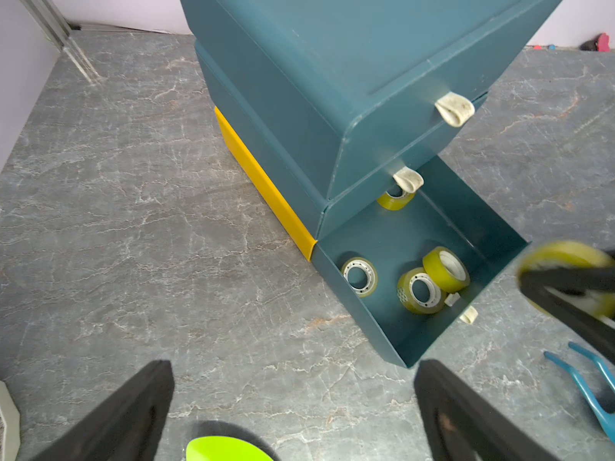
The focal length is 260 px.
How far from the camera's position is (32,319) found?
0.905 feet

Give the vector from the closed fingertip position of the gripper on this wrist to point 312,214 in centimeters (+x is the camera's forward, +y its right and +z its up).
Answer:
(11.8, 1.0, 6.2)

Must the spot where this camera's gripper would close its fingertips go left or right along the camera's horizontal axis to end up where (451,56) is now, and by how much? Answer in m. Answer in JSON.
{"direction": "right", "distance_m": 0.077}

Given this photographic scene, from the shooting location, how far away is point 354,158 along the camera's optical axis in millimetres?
147

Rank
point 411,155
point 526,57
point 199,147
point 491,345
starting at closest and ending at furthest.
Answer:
point 411,155 < point 491,345 < point 199,147 < point 526,57

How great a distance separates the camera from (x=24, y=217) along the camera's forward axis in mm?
313

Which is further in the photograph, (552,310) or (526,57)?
(526,57)

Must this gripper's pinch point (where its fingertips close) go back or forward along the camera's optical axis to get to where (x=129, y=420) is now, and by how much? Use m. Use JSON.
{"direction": "back", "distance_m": 0.022}

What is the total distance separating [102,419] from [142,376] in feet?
0.058

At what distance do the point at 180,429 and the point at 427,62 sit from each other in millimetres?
346

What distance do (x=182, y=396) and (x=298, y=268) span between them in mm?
178

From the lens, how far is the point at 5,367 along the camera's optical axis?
0.258 meters

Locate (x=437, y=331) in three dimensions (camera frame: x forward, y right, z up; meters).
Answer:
(0.254, 0.121, -0.088)

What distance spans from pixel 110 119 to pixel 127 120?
27 mm

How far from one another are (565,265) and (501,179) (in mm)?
265

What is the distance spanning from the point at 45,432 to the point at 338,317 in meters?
0.320

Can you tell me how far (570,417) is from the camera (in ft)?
0.944

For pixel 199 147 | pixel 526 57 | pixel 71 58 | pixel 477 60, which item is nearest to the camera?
pixel 477 60

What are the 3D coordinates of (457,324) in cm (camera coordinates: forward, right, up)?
(31.2, 17.1, -10.1)

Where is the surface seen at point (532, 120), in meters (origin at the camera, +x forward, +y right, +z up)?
(0.429, 0.350, 0.162)

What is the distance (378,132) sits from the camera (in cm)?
14.1

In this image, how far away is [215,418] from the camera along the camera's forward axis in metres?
0.260

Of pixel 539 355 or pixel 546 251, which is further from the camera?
pixel 539 355

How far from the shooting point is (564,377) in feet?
0.986

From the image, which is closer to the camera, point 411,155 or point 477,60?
point 477,60

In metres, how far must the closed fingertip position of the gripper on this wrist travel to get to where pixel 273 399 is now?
0.212

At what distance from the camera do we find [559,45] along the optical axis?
0.527 metres
